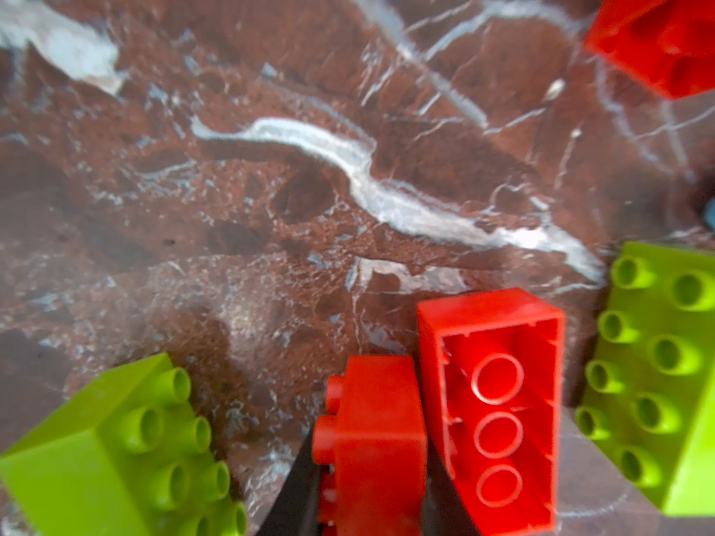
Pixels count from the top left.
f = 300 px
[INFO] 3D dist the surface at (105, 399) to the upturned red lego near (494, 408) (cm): 9.6
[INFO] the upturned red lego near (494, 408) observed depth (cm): 7.9
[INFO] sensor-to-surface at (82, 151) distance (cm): 7.9
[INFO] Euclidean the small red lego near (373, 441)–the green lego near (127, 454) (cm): 5.5
